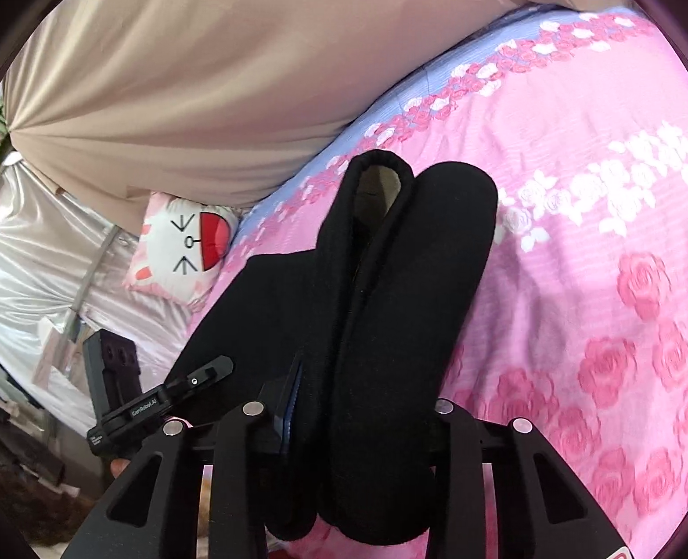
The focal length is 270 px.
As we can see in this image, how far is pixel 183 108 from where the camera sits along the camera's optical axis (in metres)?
0.377

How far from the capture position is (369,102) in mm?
427

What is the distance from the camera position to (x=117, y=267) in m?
0.737

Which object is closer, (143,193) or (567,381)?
(567,381)

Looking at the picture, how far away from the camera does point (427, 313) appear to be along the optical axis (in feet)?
0.319

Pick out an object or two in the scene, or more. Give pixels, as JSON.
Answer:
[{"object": "pants", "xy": [389, 328]}]

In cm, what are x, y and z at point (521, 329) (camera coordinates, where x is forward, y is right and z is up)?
(12.2, 9.5, -2.6)

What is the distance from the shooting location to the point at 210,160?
560 mm

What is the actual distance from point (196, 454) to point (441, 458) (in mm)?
73

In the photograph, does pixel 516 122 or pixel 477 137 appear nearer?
pixel 516 122

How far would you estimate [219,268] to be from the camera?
820 millimetres

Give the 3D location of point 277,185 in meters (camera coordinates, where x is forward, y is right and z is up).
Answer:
(0.683, -0.178, 0.253)

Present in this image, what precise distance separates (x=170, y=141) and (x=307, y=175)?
34.2cm

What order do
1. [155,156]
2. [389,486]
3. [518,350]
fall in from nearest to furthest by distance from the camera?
1. [389,486]
2. [518,350]
3. [155,156]

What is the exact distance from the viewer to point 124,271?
2.477 feet

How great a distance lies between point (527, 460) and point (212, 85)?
553mm

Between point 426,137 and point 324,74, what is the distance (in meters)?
0.210

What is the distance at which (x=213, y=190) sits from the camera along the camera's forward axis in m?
0.689
